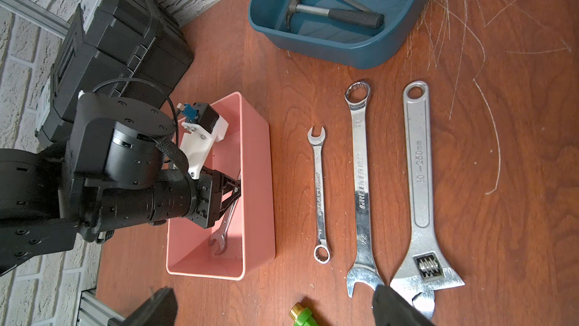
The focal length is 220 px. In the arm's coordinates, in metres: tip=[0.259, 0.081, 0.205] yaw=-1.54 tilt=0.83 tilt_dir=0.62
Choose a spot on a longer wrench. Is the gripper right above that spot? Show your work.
Longer wrench: pixel (363, 271)
Going straight down, the gripper lands at: (363, 254)
Error right in the image: about -0.001 m
Error up in the image: about -0.018 m
Image right, in the arm's axes = (cos(yaw), sin(yaw)) = (cos(-1.54), sin(-1.54)) = (0.031, -1.000)
Image up, in the arm's axes = (-sin(yaw), cos(yaw)) = (1.000, 0.031)
Move = error right * image right + error up * image up = -0.001 * (0.031, -1.000) + (-0.018) * (1.000, 0.031) = (-0.018, 0.000) m
Goal = tip + move = (0.259, 0.081) + (-0.018, 0.000) = (0.241, 0.081) m
Distance to move = sqrt((-0.018)^2 + 0.000^2) = 0.018 m
Lined up (within 0.02 m)? 0.018 < 0.02, so yes
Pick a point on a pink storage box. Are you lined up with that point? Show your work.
Pink storage box: pixel (242, 151)
Going straight down, the gripper lands at: (363, 254)
Error right in the image: about -0.126 m
Error up in the image: about 0.117 m
Image right, in the arm's axes = (cos(yaw), sin(yaw)) = (cos(-1.54), sin(-1.54)) = (0.031, -1.000)
Image up, in the arm's axes = (-sin(yaw), cos(yaw)) = (1.000, 0.031)
Move = error right * image right + error up * image up = -0.126 * (0.031, -1.000) + 0.117 * (1.000, 0.031) = (0.113, 0.130) m
Goal = tip + move = (0.259, 0.081) + (0.113, 0.130) = (0.372, 0.211) m
Distance to move = sqrt(0.113^2 + 0.130^2) = 0.172 m
Lined up (within 0.02 m)? 0.172 >= 0.02, so no
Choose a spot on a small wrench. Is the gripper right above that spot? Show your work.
Small wrench: pixel (316, 140)
Going straight down, the gripper lands at: (363, 254)
Error right in the image: about -0.056 m
Error up in the image: about 0.144 m
Image right, in the arm's axes = (cos(yaw), sin(yaw)) = (cos(-1.54), sin(-1.54)) = (0.031, -1.000)
Image up, in the arm's axes = (-sin(yaw), cos(yaw)) = (1.000, 0.031)
Move = error right * image right + error up * image up = -0.056 * (0.031, -1.000) + 0.144 * (1.000, 0.031) = (0.142, 0.060) m
Goal = tip + move = (0.259, 0.081) + (0.142, 0.060) = (0.401, 0.141) m
Distance to move = sqrt(0.142^2 + 0.060^2) = 0.154 m
Lined up (within 0.02 m)? 0.154 >= 0.02, so no
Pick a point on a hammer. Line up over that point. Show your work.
Hammer: pixel (359, 18)
Going straight down, the gripper lands at: (363, 254)
Error right in the image: about 0.017 m
Error up in the image: about 0.291 m
Image right, in the arm's axes = (cos(yaw), sin(yaw)) = (cos(-1.54), sin(-1.54)) = (0.031, -1.000)
Image up, in the arm's axes = (-sin(yaw), cos(yaw)) = (1.000, 0.031)
Move = error right * image right + error up * image up = 0.017 * (0.031, -1.000) + 0.291 * (1.000, 0.031) = (0.292, -0.008) m
Goal = tip + move = (0.259, 0.081) + (0.292, -0.008) = (0.551, 0.073) m
Distance to move = sqrt(0.292^2 + (-0.008)^2) = 0.292 m
Lined up before moving (within 0.02 m)? 0.292 >= 0.02, so no
